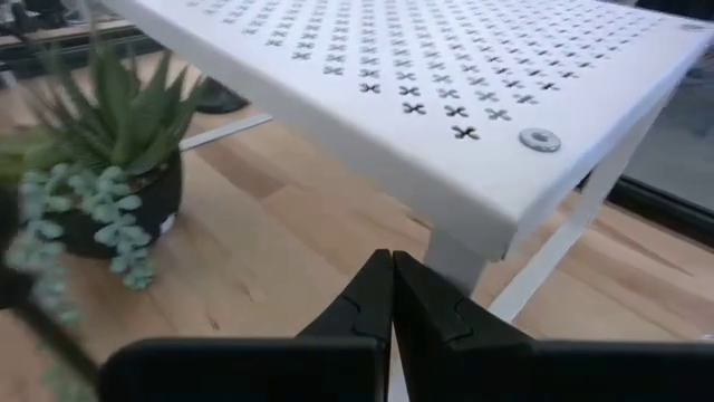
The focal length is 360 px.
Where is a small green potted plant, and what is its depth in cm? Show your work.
Location: (93, 165)
Edge pixels: (75, 254), (112, 51)
Span in the image = sqrt((112 - 75)**2 + (254 - 51)**2) = 206 px
Real span ~ 11.5 cm
Depth = focal length * real span / span in the image = 360 * 11.5 / 206 = 20.1 cm
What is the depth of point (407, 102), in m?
0.095
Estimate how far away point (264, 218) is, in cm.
27.9
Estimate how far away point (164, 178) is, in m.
0.221
